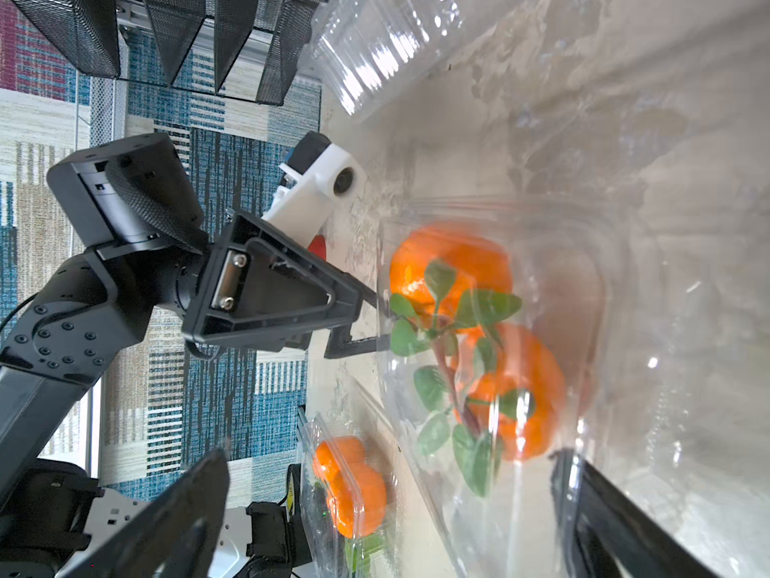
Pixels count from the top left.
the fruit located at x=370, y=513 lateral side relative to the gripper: left
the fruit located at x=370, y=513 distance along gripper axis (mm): 140
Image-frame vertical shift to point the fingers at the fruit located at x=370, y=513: down
